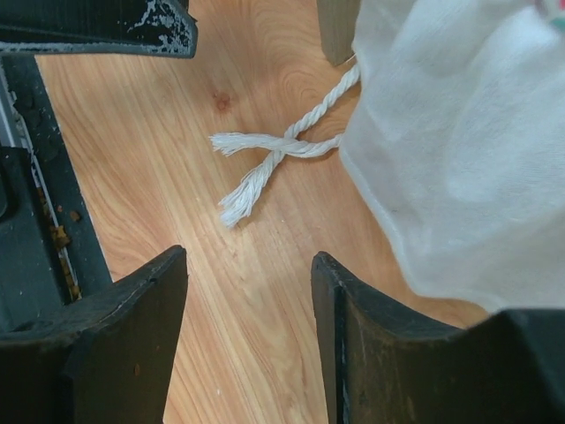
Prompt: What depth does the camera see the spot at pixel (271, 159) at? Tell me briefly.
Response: Maybe 229 mm.

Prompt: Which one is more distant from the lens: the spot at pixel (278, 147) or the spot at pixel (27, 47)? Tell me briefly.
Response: I think the spot at pixel (278, 147).

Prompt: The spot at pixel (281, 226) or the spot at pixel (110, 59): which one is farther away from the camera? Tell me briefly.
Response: It would be the spot at pixel (110, 59).

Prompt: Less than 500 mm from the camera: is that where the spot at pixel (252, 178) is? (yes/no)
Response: yes

